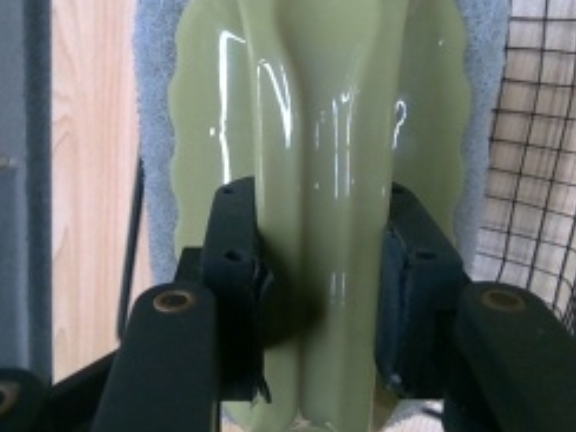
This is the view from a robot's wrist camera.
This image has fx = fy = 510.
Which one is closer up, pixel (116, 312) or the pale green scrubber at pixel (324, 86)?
The closer one is the pale green scrubber at pixel (324, 86).
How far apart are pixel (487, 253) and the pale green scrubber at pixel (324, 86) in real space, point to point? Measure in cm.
Around 18.4 centimeters, point to point.
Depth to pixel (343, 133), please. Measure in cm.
That's 8.0 centimeters.
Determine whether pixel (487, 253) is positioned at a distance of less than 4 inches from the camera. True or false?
false
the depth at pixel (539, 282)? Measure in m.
Approximately 0.233 meters.
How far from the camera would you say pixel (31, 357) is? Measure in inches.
Roughly 55.1 inches.
